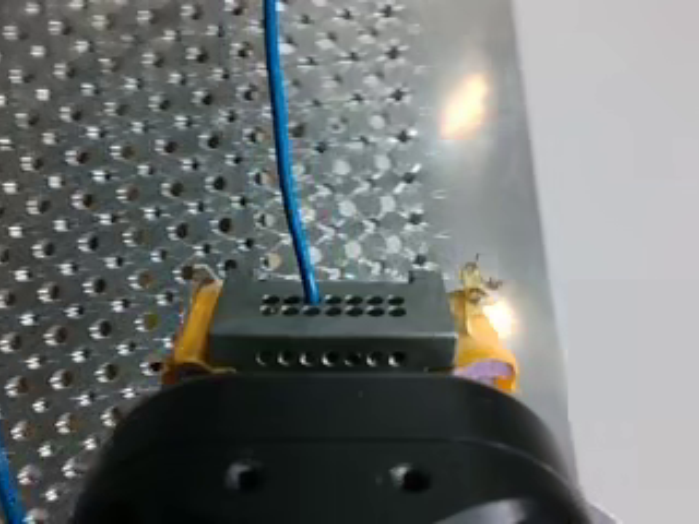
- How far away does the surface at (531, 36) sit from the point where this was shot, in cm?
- 33.0 cm
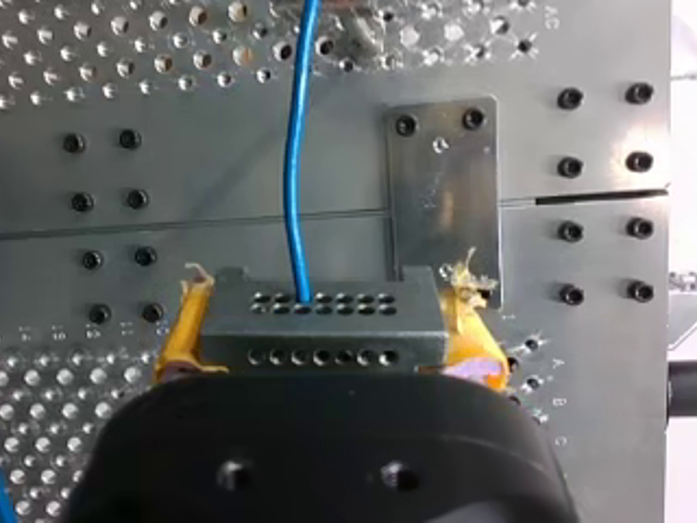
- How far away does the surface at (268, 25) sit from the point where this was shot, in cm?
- 31.3 cm
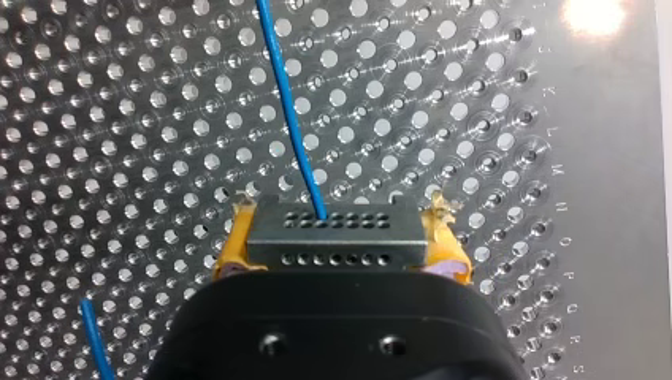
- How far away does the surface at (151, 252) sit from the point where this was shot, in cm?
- 29.9 cm
